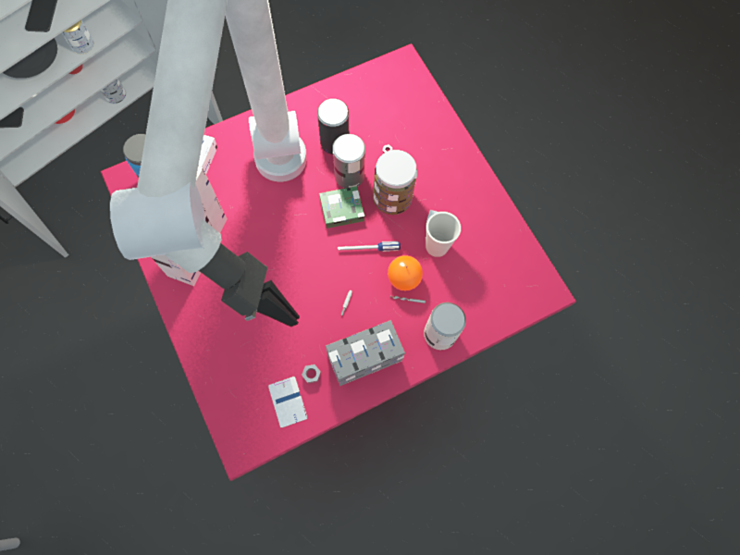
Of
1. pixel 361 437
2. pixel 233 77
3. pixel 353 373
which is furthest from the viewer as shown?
pixel 233 77

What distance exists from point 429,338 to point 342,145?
0.422 m

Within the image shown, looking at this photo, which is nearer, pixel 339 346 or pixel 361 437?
pixel 339 346

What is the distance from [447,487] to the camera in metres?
1.893

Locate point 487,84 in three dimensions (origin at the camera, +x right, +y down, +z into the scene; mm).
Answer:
(451, -744, 2371)

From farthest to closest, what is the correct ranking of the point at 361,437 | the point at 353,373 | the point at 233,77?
the point at 233,77 → the point at 361,437 → the point at 353,373

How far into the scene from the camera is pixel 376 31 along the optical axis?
8.002 feet

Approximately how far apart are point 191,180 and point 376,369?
58.0 centimetres

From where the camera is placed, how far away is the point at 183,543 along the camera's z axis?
1824 millimetres

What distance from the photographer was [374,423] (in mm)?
1950

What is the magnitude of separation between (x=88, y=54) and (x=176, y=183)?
1584 mm

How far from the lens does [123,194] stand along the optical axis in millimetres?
736

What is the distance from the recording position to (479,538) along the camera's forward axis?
6.063 feet

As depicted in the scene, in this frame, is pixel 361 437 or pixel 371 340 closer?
pixel 371 340

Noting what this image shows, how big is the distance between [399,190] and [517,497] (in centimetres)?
115.3

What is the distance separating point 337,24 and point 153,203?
195.4 cm

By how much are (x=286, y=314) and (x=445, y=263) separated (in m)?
0.503

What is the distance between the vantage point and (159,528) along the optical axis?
1836 millimetres

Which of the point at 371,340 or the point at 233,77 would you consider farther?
the point at 233,77

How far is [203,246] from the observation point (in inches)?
30.11

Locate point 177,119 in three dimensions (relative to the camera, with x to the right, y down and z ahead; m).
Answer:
(-0.225, -0.184, 0.718)

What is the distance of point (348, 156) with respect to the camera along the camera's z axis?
4.042ft

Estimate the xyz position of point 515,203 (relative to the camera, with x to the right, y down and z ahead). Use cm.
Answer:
(52.4, -26.4, 221.0)
